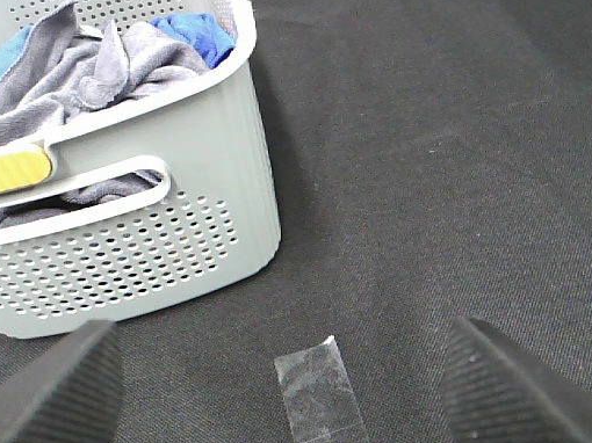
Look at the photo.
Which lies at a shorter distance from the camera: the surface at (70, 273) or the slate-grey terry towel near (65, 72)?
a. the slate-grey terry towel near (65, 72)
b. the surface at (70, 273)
b
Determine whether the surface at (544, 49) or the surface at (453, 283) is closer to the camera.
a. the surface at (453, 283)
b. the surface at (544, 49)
a
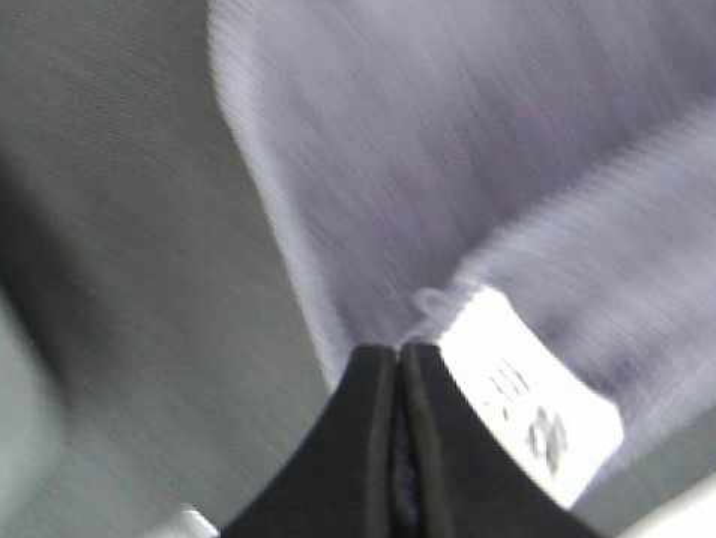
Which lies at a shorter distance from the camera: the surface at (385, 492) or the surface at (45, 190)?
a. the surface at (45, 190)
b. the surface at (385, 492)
b
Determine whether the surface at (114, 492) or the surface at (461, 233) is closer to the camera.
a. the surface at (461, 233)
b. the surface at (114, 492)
a
